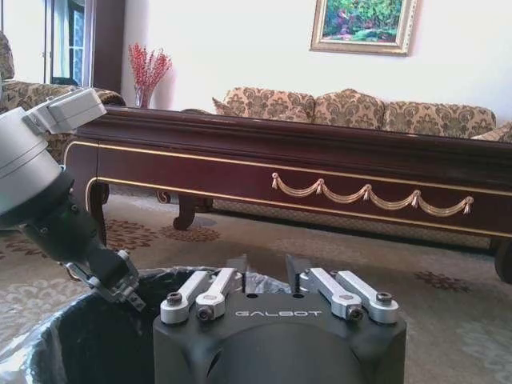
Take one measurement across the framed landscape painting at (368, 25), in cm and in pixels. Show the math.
Actual size ≈ 77.7 cm
Edges: (314, 23), (412, 27)
Apparent size = √((412 - 314)² + (27 - 23)²) = 98 px
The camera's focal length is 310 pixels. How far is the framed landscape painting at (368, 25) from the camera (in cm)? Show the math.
Distance from the camera = focal length · actual size / apparent size = 310 · 77.7 / 98 = 245.8 cm
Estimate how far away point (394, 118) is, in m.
2.323
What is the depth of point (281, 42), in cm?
271.9
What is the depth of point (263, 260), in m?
1.279
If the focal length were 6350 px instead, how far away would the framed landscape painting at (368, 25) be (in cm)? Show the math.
Distance from the camera = focal length · actual size / apparent size = 6350 · 77.7 / 98 = 5034.6 cm
